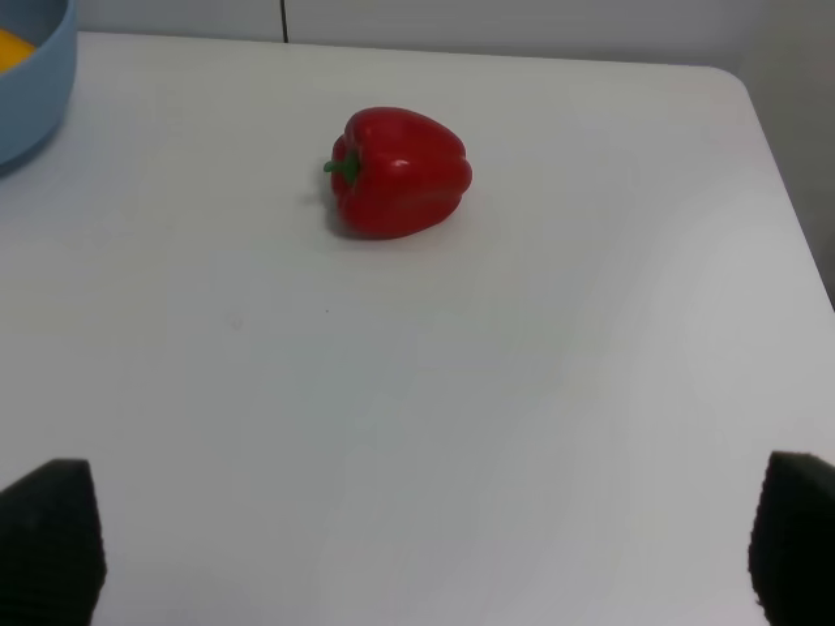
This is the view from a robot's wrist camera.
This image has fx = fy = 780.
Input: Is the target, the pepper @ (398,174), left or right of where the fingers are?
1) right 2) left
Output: 2
